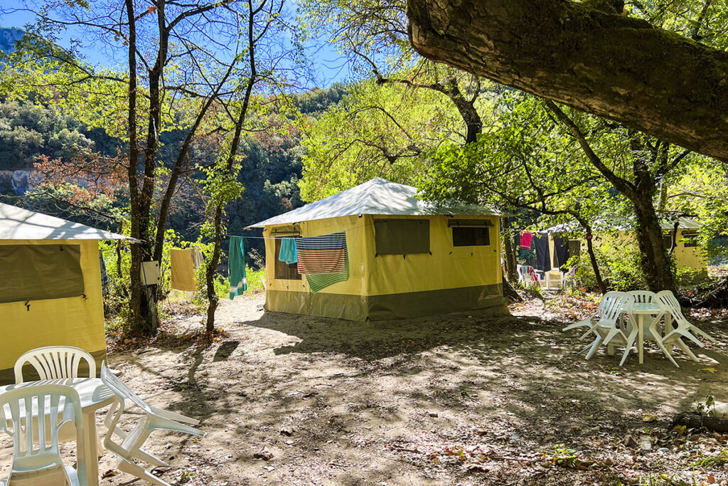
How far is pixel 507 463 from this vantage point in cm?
258

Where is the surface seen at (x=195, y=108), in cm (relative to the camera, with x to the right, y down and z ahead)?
(-363, -290, 936)

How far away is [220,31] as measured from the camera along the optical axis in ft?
25.1

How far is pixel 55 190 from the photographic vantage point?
27.1 ft

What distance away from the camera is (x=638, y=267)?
8484 mm

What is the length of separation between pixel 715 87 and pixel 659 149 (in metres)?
5.40

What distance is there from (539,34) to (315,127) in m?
11.6

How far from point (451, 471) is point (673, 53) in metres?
2.30

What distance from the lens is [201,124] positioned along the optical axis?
9.13 m

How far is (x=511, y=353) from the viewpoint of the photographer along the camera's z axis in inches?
210

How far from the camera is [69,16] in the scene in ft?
23.7

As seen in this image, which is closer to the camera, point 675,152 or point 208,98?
point 675,152

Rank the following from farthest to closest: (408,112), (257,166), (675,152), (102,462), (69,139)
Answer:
1. (257,166)
2. (69,139)
3. (408,112)
4. (675,152)
5. (102,462)

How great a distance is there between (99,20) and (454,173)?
6.62 metres

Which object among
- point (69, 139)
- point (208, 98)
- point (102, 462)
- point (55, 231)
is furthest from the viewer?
point (69, 139)

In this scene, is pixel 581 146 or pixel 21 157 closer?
pixel 581 146

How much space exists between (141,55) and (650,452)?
28.6ft

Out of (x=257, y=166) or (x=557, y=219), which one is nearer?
(x=557, y=219)

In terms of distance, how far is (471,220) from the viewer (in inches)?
330

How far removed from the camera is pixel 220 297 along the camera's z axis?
12.5 m

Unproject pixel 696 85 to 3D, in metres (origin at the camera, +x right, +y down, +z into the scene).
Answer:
(1.08, -0.51, 1.41)

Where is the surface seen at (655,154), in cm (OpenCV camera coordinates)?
(399, -120, 593)

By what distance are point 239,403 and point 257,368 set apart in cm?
119
